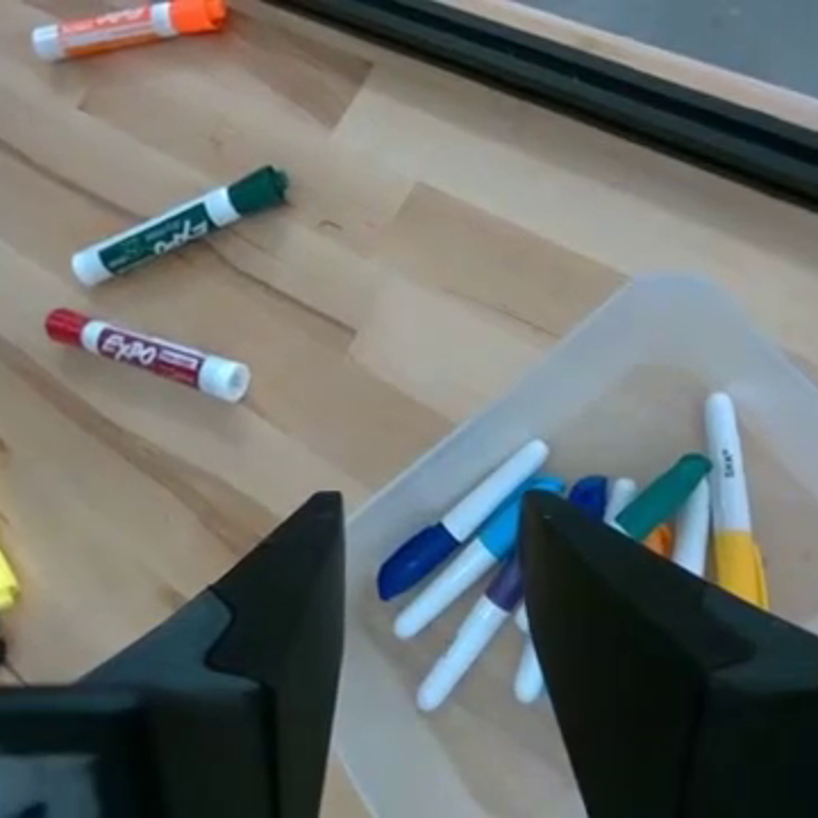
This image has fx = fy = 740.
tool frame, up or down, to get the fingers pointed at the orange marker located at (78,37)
Shift up.

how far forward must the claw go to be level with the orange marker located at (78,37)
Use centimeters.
About 36.6 centimeters.

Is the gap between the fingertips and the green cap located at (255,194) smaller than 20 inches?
Yes

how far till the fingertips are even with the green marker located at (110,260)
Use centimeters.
Estimated 27.8 centimeters.

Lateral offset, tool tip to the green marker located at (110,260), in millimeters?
That's 144 millimeters to the left.

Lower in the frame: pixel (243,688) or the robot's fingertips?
Pixel (243,688) is lower in the frame.

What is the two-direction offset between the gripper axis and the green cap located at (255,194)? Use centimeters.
Move the gripper 6.7 centimeters to the left and 2.6 centimeters up.

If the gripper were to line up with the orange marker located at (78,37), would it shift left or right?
The answer is left.

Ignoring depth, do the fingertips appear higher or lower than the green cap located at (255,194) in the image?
The fingertips are lower in the image.

